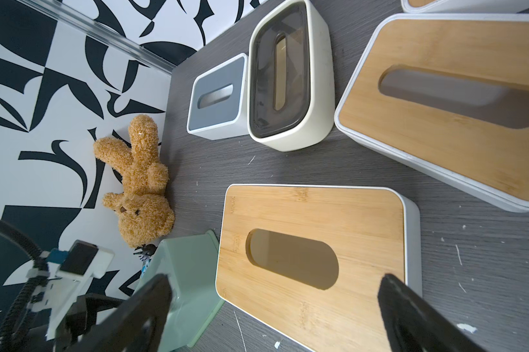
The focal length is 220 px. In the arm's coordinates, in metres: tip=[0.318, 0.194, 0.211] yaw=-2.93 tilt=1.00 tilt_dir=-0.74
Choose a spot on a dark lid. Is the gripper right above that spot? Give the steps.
Dark lid: pixel (279, 72)
Spot straight below the gripper: (366, 261)
Gap right in the image ≈ -0.107 m
Gap up in the image ≈ 0.224 m
Image right, in the arm's axes = (cos(yaw), sin(yaw)) = (cos(-2.93), sin(-2.93)) = (-0.978, -0.210)
Image up, in the arm's axes = (-sin(yaw), cos(yaw)) = (0.210, -0.978)
Move = gap right × image right + gap up × image up = -0.107 × (-0.978, -0.210) + 0.224 × (0.210, -0.978) = (0.152, -0.197) m
New position = tip + move = (0.318, 0.194) + (0.152, -0.197) = (0.470, -0.003) m
Distance to move = √(0.152² + (-0.197)²) = 0.249 m
Lined up (within 0.02 m)? 0.249 ≥ 0.02, so no
